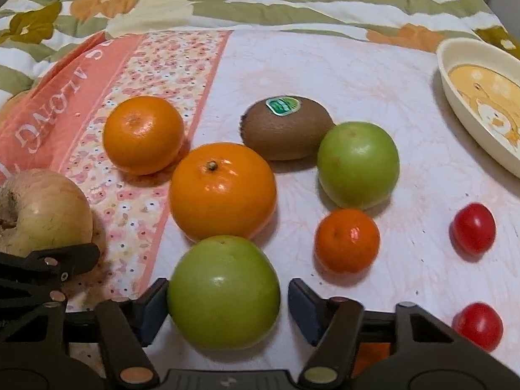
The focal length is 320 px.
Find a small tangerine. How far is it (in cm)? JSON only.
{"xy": [347, 240], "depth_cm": 15.2}
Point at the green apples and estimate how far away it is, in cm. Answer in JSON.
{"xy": [224, 293], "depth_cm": 12.7}
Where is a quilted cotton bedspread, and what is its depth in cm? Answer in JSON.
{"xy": [349, 79], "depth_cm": 25.5}
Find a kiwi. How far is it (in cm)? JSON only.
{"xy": [288, 128], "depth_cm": 18.8}
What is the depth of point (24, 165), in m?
0.225
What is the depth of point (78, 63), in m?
0.305
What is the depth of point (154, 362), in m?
0.160
